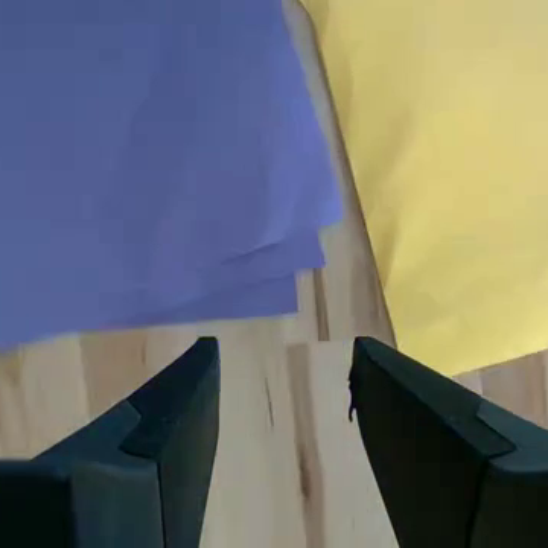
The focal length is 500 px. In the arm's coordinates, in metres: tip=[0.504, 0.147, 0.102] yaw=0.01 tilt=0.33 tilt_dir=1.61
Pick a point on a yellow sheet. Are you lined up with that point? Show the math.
Yellow sheet: at (535, 111)
Going straight down, the gripper lands at: (272, 308)
Error right in the image: about 0.117 m
Error up in the image: about 0.089 m
Image right, in the arm's axes = (cos(yaw), sin(yaw)) = (cos(0.01), sin(0.01)) = (1.000, 0.010)
Image up, in the arm's axes = (-sin(yaw), cos(yaw)) = (-0.010, 1.000)
Move = error right * image right + error up * image up = 0.117 * (1.000, 0.010) + 0.089 * (-0.010, 1.000) = (0.116, 0.090) m
New position = tip + move = (0.504, 0.147) + (0.116, 0.090) = (0.620, 0.237) m
Distance to move = sqrt(0.116^2 + 0.090^2) = 0.147 m
Lined up (within 0.02 m)? 0.147 >= 0.02, so no
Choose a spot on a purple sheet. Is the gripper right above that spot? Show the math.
Purple sheet: at (29, 154)
Going straight down, the gripper lands at: (272, 308)
Error right in the image: about -0.106 m
Error up in the image: about 0.067 m
Image right, in the arm's axes = (cos(yaw), sin(yaw)) = (cos(0.01), sin(0.01)) = (1.000, 0.010)
Image up, in the arm's axes = (-sin(yaw), cos(yaw)) = (-0.010, 1.000)
Move = error right * image right + error up * image up = -0.106 * (1.000, 0.010) + 0.067 * (-0.010, 1.000) = (-0.107, 0.066) m
New position = tip + move = (0.504, 0.147) + (-0.107, 0.066) = (0.397, 0.213) m
Distance to move = sqrt((-0.107)^2 + 0.066^2) = 0.126 m
Lined up (within 0.02 m)? 0.126 >= 0.02, so no
